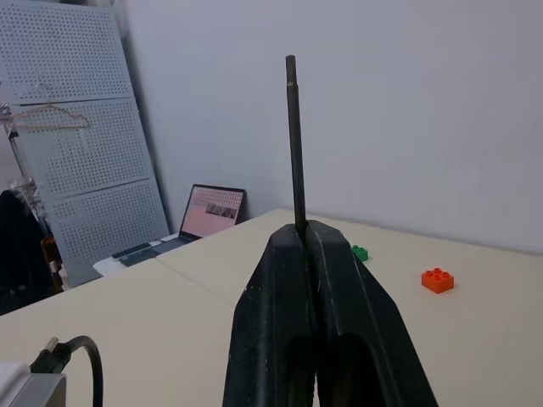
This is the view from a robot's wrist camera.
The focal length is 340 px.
The picture puts the point at (45,361) at a depth of six inches.
Between the point at (403,331) and the point at (292,70), the distance is three inches.
Measured point to point, the point at (321,306) and the point at (45,361) are six inches apart.
The point at (327,239) sits three inches from the camera.
The range from the camera to the point at (292,70) is four inches.
When the point at (423,299) and the point at (321,306) are compared by distance to the camera, the closer is the point at (321,306).
